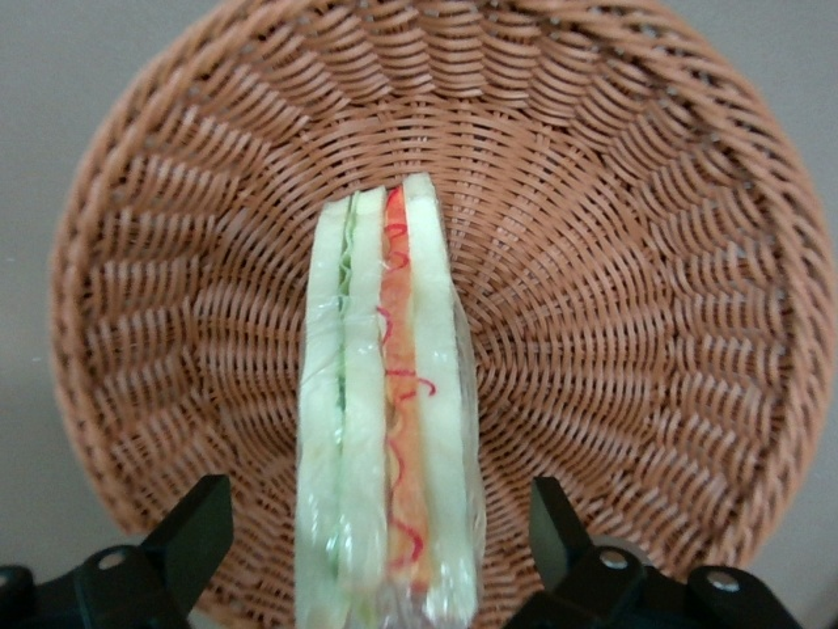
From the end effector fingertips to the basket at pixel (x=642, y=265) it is 14 centimeters.
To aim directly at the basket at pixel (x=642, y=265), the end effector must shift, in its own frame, up.
